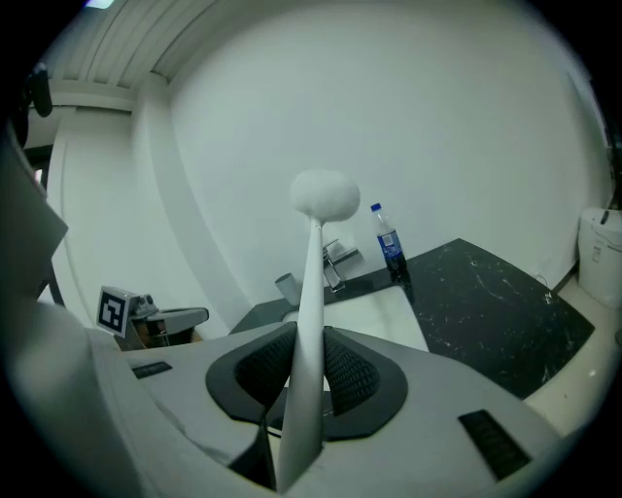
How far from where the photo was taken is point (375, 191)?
522mm

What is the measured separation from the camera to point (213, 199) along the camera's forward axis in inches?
27.97

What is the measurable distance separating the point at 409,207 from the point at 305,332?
60.5cm

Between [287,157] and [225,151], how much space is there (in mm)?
355

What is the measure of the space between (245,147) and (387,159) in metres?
0.631

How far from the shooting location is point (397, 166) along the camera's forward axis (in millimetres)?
470

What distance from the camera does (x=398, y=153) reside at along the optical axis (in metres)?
0.453

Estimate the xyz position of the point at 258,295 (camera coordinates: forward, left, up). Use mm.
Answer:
(825, 313, -273)

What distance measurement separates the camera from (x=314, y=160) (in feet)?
1.792

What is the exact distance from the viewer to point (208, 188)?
69.7cm

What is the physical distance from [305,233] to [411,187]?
0.479 metres

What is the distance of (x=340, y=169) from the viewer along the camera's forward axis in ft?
1.749

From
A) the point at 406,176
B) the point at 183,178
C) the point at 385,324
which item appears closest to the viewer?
the point at 385,324

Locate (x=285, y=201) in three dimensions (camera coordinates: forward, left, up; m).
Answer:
(0.629, 0.113, 0.211)

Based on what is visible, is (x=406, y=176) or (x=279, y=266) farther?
(x=279, y=266)

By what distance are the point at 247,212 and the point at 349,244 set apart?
0.510 m

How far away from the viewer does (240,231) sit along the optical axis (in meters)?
0.726

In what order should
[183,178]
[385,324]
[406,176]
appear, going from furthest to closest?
[183,178]
[406,176]
[385,324]

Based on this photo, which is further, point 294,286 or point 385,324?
point 294,286

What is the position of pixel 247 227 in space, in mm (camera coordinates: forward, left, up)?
(707, 321, 113)

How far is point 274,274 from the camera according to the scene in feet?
2.477

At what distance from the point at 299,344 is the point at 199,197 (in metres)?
0.983
